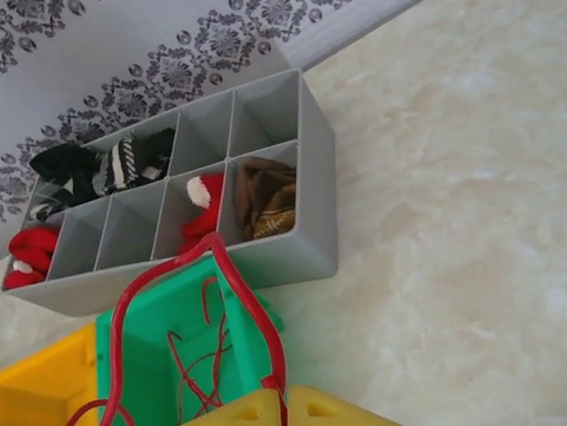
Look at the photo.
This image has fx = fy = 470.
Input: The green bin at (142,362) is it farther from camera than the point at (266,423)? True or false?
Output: true
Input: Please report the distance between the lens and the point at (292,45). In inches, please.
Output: Roughly 19.3 inches from the viewpoint.
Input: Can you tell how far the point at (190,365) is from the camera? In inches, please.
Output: Somewhere near 15.0 inches.
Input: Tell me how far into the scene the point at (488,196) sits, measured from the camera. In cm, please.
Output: Looks like 34.2 centimeters.
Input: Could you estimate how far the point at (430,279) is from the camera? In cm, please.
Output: It's roughly 33.1 centimeters from the lens.
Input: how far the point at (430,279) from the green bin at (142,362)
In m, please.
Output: Estimated: 0.231 meters.
